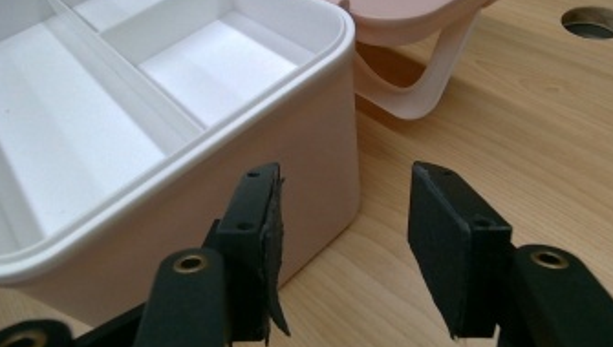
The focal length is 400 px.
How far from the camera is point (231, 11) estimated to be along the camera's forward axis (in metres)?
0.223

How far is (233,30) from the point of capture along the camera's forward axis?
21.3 centimetres

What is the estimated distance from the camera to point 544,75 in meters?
0.300

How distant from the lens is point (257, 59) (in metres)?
0.195

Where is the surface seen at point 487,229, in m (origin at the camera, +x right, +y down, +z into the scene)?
(0.032, 0.010, 0.069)

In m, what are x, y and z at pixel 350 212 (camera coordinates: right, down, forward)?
(0.026, 0.023, 0.237)

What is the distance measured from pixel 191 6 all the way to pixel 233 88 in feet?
0.204

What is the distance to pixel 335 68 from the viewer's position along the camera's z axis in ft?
0.494

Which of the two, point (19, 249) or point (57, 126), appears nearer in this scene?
point (19, 249)

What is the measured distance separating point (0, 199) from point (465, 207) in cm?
17.6

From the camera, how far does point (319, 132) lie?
0.169 m

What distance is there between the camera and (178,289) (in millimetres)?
63

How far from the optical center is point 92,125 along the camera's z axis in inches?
7.22

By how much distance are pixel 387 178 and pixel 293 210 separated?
97mm

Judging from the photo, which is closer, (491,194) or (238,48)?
(238,48)

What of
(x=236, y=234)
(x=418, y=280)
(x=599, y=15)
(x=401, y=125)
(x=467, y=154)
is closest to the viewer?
(x=236, y=234)

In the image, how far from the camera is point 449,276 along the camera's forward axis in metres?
0.079

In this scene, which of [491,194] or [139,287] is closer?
[139,287]

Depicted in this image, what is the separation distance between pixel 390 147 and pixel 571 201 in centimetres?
11.6

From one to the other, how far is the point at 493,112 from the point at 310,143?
0.181 meters

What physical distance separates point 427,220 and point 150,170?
0.083 meters

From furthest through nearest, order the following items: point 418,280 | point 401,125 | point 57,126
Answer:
point 401,125 > point 418,280 > point 57,126

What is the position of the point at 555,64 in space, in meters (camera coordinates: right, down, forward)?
(0.196, -0.086, 0.305)
